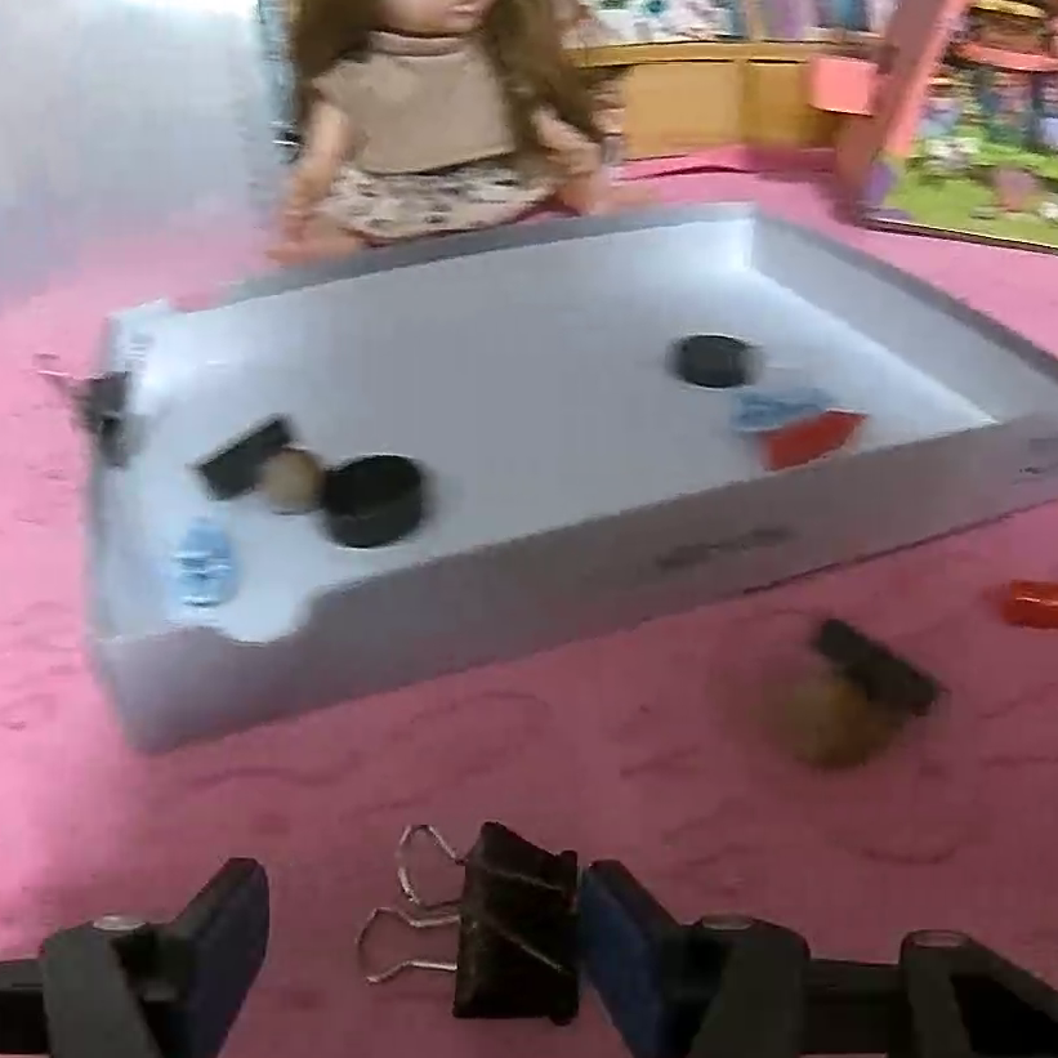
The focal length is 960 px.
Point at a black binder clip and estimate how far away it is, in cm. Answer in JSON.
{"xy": [516, 907], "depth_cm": 15.9}
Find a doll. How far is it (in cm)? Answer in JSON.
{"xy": [445, 105], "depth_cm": 48.0}
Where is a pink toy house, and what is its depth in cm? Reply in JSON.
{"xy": [989, 128], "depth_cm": 42.2}
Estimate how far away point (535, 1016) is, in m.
0.158
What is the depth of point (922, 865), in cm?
17.3
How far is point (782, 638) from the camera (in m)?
0.227
